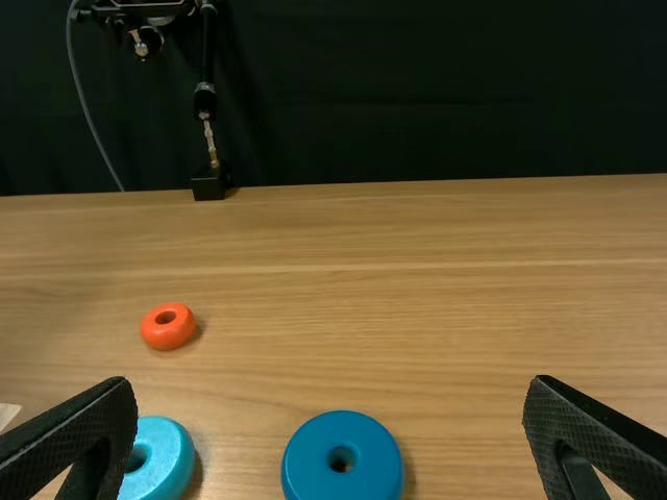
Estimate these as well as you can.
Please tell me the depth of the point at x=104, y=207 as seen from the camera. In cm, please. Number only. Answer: 59.9
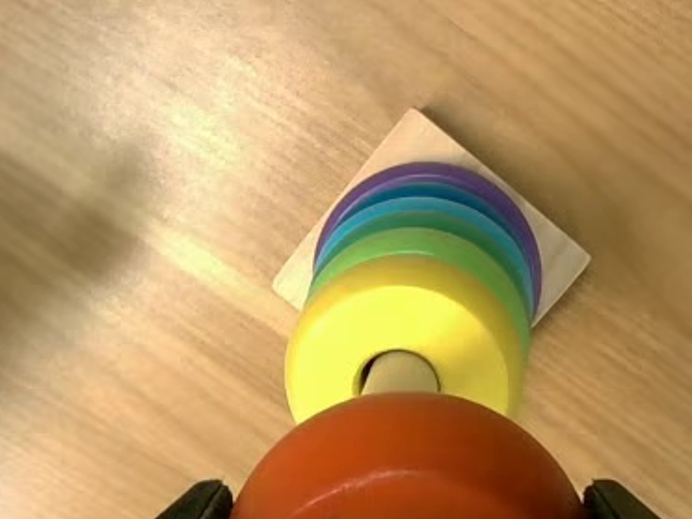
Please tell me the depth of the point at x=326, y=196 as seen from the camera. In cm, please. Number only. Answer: 27.9
